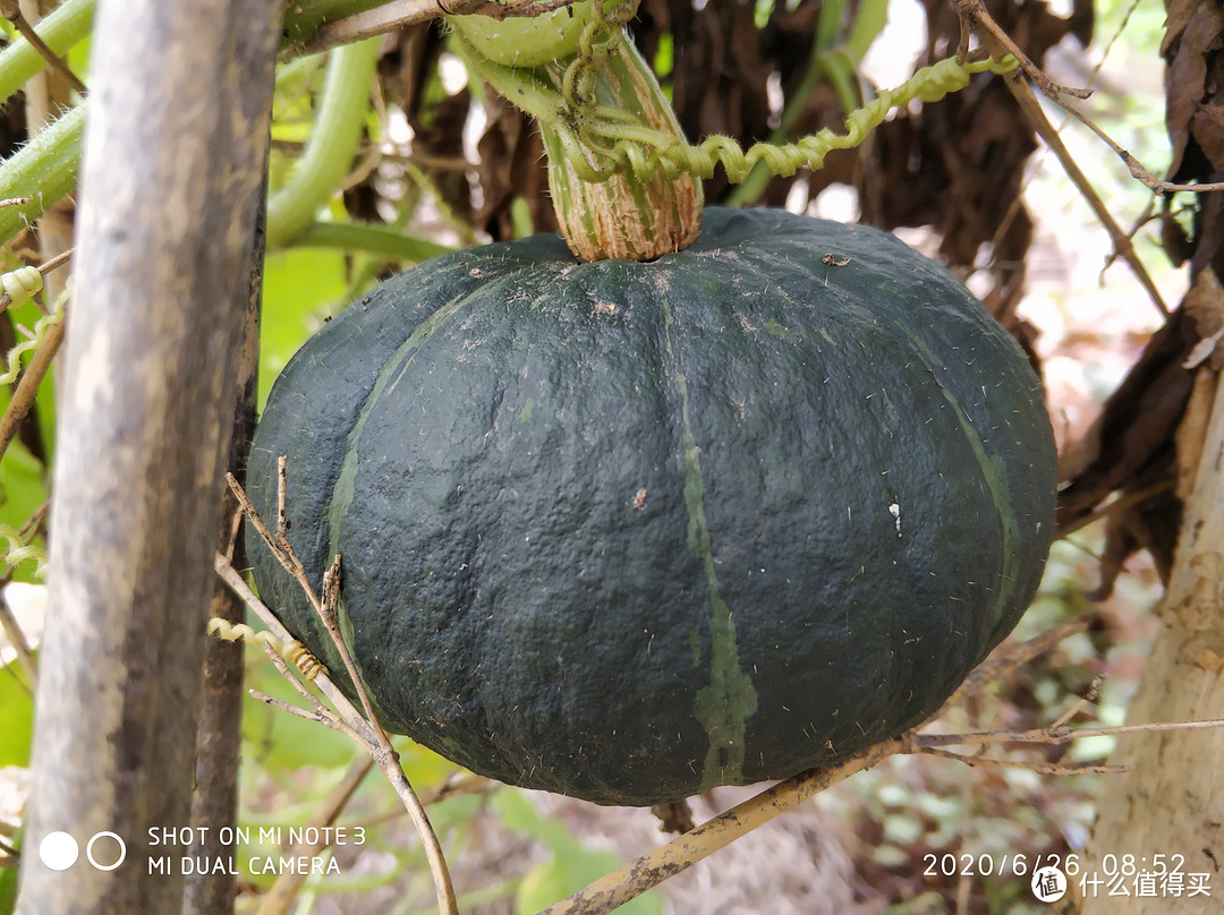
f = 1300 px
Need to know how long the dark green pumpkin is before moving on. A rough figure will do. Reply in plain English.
around 18 cm
